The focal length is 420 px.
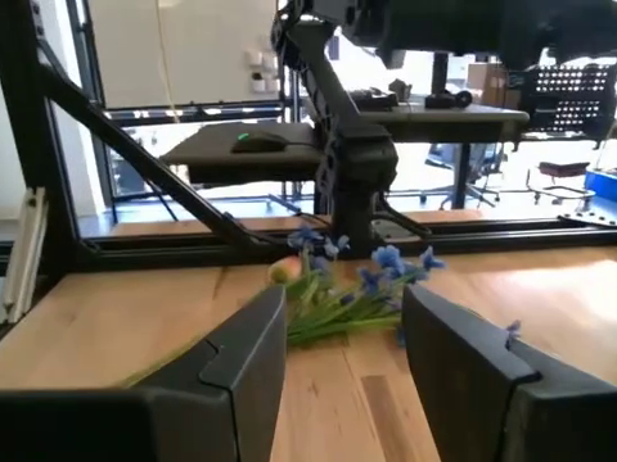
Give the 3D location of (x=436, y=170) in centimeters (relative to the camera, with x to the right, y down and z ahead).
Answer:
(99.9, -47.6, 324.5)

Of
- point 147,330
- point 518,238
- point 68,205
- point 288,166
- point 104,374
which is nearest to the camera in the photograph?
point 104,374

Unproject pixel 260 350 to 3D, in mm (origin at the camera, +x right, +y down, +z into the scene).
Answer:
(-8, 21, 72)

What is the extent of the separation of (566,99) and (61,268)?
227.1cm

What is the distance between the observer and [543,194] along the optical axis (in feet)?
11.252

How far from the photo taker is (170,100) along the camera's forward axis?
2719mm

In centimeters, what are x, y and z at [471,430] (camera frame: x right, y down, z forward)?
(2.8, 3.4, 7.1)

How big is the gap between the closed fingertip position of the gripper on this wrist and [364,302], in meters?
0.289

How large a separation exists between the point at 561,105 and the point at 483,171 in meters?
1.241

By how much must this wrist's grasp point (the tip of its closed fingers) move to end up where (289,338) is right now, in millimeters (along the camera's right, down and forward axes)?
(-27, 74, 252)

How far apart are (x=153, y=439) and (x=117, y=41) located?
301.8cm

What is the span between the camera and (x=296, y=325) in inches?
14.57

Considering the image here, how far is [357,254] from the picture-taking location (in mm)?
528

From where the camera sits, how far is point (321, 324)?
37.2 cm

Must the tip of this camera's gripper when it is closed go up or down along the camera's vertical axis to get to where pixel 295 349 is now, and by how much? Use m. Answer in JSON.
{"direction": "down", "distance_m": 0.084}

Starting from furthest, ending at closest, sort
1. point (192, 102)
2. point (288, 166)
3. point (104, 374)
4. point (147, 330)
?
point (192, 102) > point (288, 166) > point (147, 330) > point (104, 374)

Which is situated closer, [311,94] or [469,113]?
[311,94]

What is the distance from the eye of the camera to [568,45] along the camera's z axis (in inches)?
11.61

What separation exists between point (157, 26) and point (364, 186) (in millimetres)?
2590

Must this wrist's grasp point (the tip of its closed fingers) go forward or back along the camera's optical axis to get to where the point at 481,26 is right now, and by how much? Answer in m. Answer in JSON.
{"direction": "forward", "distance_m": 0.209}

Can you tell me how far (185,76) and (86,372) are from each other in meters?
2.667

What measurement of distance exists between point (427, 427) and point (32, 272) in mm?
416

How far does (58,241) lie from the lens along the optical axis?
1.596 ft

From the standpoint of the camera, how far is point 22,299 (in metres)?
0.422

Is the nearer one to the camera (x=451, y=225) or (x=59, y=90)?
(x=59, y=90)

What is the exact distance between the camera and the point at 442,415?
8.1 cm

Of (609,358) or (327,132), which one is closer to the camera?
(609,358)
